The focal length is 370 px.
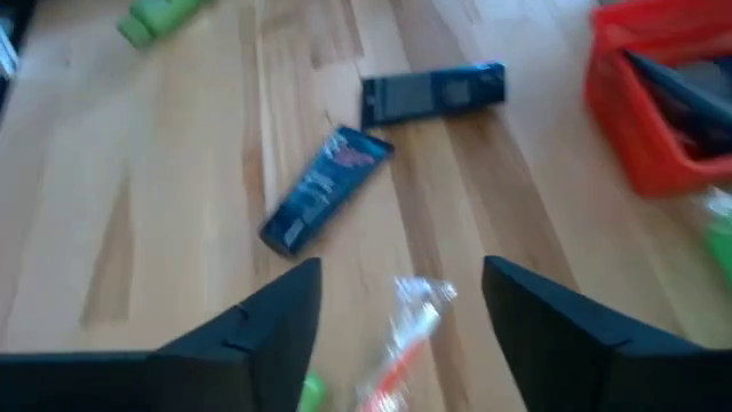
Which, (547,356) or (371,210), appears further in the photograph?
(371,210)

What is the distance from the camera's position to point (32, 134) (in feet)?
0.99

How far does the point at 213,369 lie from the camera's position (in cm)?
4.7

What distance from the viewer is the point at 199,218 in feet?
0.83

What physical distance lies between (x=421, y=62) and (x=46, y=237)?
0.30m

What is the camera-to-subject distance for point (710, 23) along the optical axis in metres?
0.23

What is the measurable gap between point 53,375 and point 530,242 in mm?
224

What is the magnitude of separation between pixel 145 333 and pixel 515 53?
31.9 cm

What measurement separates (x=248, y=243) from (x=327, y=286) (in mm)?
62

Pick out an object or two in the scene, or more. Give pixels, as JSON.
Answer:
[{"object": "clear plastic-wrapped stick", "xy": [403, 332]}]

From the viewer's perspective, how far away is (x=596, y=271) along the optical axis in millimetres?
210

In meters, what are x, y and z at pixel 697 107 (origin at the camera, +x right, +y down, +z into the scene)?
(0.175, -0.054, 0.199)

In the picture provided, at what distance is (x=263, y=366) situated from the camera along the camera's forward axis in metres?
0.06

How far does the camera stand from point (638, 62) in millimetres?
200

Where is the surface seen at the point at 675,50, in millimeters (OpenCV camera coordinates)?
(201, -103, 245)

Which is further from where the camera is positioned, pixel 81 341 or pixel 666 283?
pixel 81 341

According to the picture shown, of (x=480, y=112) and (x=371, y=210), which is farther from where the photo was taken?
(x=480, y=112)

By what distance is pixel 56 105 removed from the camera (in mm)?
312
